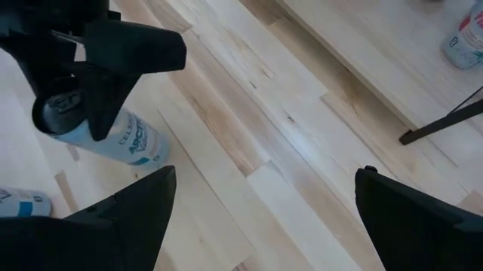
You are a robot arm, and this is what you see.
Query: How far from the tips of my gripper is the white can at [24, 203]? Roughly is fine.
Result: That's about 0.35 m.
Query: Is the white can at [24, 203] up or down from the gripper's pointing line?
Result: You'd move down.
